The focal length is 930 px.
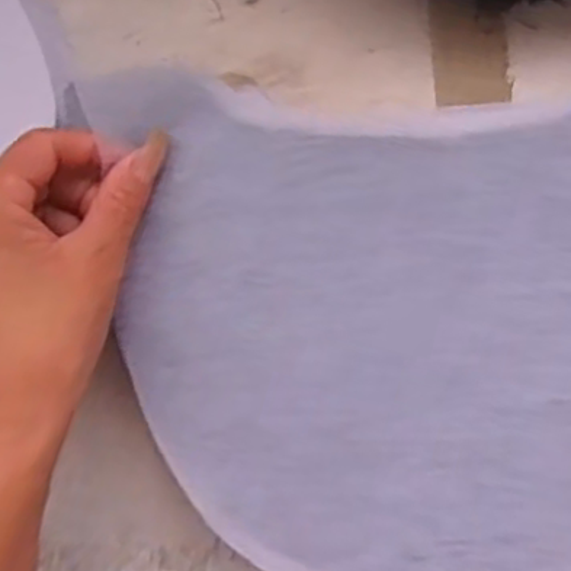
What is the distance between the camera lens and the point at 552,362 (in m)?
0.345

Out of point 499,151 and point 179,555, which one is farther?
point 179,555

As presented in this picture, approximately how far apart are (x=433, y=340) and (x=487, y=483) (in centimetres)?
5.4

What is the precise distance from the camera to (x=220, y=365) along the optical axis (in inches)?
14.49

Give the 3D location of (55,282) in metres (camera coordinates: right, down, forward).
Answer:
(-0.080, -0.002, 0.347)

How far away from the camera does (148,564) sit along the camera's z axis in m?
0.406

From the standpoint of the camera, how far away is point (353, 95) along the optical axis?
0.425m

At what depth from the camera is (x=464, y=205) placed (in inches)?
14.10

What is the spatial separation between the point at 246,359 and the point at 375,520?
0.075 metres

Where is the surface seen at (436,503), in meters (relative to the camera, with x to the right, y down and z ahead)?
(0.055, 0.078, 0.346)

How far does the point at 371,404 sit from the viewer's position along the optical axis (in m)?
0.356

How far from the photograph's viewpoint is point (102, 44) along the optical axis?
0.455 metres

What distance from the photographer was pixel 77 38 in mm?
459

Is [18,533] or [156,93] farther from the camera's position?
[156,93]

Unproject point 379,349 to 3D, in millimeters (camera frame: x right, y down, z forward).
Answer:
(36, 24, 358)

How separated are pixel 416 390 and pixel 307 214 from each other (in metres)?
0.080

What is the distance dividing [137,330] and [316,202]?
3.39 inches

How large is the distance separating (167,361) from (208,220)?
5.6 centimetres

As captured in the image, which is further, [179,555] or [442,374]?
[179,555]

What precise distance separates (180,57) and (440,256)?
17.2 centimetres

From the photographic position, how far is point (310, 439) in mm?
359
